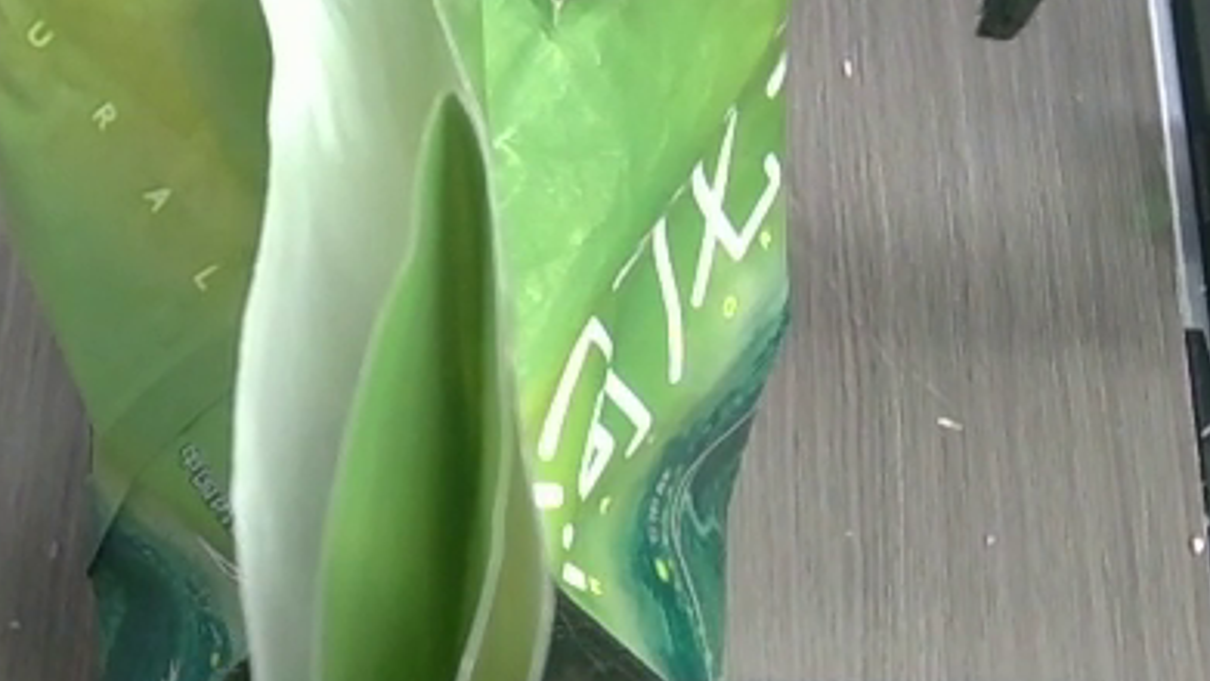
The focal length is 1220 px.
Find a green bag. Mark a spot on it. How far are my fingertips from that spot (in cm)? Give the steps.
Where the fingertips would meet: pixel (445, 518), depth: about 14.9 cm
Green bag: pixel (385, 75), depth: about 9.1 cm
Forward = object depth - fingertip depth = 9.1 - 14.9 = -5.8 cm
Right of the fingertips: about -0.3 cm
Down from the fingertips: about -4.0 cm
Straight-line distance = sqrt(forward^2 + right^2 + down^2) = sqrt((-5.8)^2 + (-0.3)^2 + (-4.0)^2) = 7.1 cm
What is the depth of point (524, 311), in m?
0.147
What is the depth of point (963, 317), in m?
0.412
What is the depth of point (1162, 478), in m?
0.413
